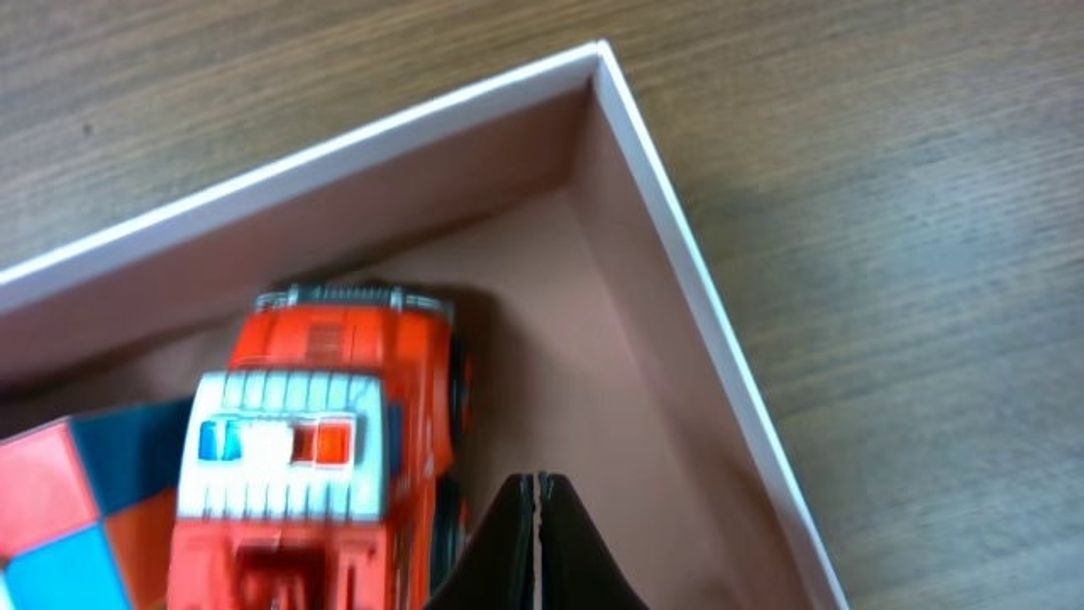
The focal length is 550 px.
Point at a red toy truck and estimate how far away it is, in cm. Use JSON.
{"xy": [322, 510], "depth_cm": 11.1}
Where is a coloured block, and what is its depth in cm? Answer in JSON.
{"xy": [61, 576], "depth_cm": 12.0}
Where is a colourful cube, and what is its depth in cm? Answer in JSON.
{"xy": [92, 466], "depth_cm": 12.3}
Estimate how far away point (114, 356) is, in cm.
17.0
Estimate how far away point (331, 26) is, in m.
0.188
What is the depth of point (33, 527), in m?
0.121
